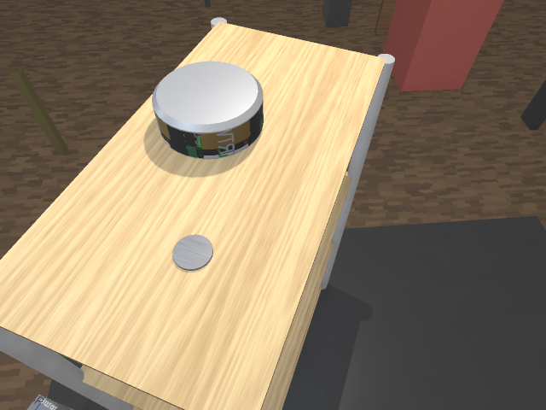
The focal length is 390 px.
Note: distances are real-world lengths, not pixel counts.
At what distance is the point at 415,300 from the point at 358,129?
0.58 m

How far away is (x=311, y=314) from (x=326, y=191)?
0.53 meters

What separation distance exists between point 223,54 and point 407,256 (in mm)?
637

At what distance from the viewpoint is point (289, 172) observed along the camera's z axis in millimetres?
291

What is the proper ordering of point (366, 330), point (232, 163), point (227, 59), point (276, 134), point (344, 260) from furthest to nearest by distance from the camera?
point (344, 260)
point (366, 330)
point (227, 59)
point (276, 134)
point (232, 163)

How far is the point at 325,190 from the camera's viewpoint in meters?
0.28

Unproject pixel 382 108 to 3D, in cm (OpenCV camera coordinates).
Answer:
(61.1, -53.5, 214.6)

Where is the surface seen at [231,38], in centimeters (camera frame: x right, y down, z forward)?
(-4.3, -17.4, 40.3)

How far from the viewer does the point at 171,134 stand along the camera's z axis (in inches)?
11.12

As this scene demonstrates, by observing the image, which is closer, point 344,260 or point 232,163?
point 232,163

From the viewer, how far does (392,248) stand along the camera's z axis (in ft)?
2.83

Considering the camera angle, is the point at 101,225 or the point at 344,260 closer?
the point at 101,225

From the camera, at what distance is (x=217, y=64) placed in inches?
12.35

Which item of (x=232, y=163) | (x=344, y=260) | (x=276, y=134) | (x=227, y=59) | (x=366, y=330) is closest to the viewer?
(x=232, y=163)

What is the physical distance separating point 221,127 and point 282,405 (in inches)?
22.07

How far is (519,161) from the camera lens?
6.300 ft

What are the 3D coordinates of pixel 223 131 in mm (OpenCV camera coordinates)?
(-35, -52, 274)

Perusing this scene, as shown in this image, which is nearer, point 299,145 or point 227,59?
point 299,145

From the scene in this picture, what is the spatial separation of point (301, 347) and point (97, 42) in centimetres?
251.0

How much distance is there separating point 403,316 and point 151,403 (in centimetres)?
56.0

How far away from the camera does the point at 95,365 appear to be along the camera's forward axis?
20.6cm

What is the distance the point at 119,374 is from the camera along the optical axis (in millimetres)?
204

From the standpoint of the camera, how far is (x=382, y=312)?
0.77 metres
